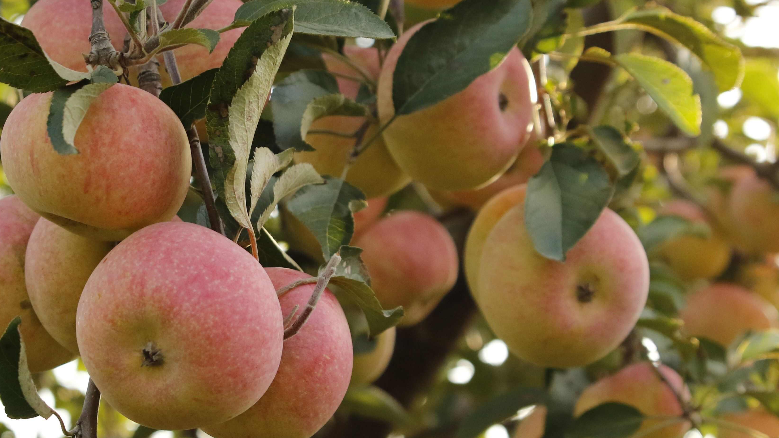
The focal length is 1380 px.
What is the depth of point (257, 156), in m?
0.537
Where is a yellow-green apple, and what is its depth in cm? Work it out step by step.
Location: (179, 328)
Edge pixels: (109, 254), (252, 404)
Size in the image = √((252 - 109)² + (404 - 254)²) = 207 px
True size ≈ 7.4 cm
Depth = focal length · true size / size in the image = 1380 · 7.4 / 207 = 49.3 cm
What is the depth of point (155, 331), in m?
0.491
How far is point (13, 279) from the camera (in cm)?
57.6
